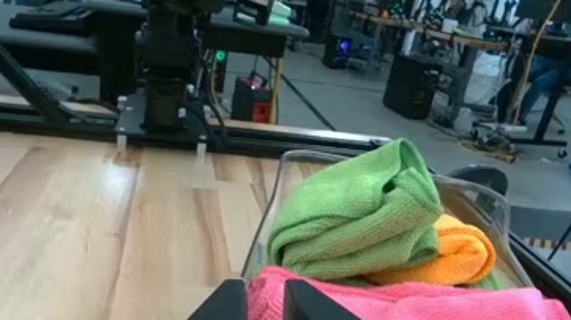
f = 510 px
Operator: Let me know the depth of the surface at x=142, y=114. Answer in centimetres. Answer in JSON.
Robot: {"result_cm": 73.0}
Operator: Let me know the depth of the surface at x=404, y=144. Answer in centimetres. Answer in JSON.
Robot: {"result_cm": 36.4}
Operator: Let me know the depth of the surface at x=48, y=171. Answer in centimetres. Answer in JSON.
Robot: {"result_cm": 55.2}
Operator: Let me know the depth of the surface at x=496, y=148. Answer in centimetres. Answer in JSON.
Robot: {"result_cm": 418.2}
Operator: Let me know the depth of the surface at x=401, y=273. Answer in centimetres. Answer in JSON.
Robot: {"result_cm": 31.3}
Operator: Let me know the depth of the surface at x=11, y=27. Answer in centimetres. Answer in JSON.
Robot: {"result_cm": 106.3}
